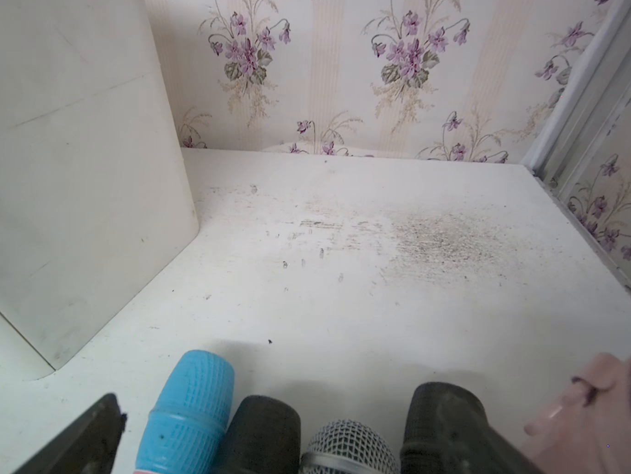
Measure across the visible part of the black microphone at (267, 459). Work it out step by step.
Physical span ≈ 4.3 cm
Opposite edges: (217, 453), (299, 463)
Span in pixels = √((299 − 217)² + (463 − 453)²) = 83 px
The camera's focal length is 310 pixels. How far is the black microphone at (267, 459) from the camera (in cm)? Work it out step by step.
Distance from the camera = focal length × physical span / span in pixels = 310 × 4.3 / 83 = 16.1 cm
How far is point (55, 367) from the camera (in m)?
0.229
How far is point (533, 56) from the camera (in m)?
0.385
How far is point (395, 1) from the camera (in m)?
0.375
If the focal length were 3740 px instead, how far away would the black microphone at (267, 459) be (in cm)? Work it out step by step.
Distance from the camera = focal length × physical span / span in pixels = 3740 × 4.3 / 83 = 193.8 cm
